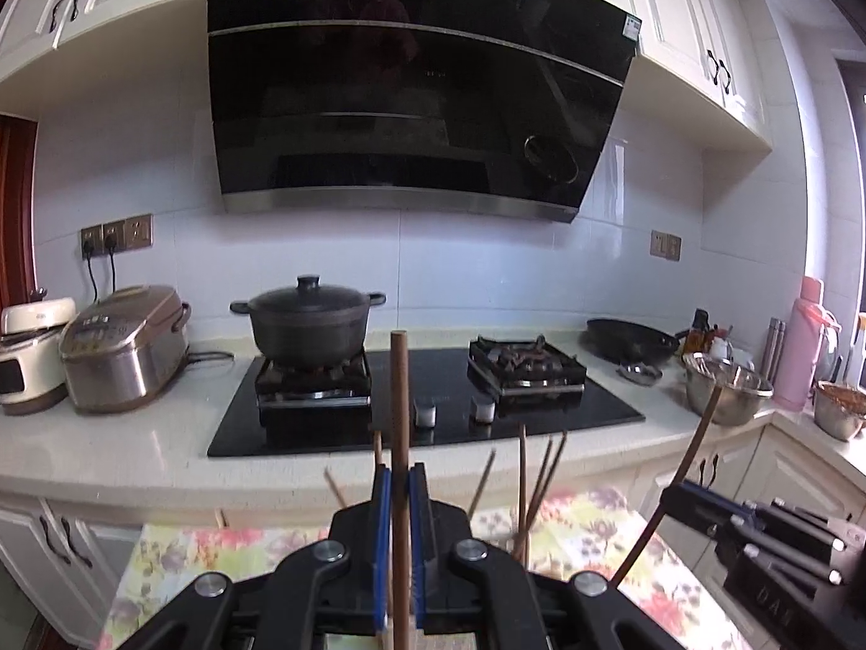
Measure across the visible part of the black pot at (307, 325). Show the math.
Real span ≈ 26.7 cm
Opposite edges: (256, 344), (384, 295)
Apparent span = √((384 − 256)² + (344 − 295)²) = 137 px
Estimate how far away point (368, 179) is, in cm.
77.8
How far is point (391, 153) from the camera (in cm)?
73.0
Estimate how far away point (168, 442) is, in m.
0.55
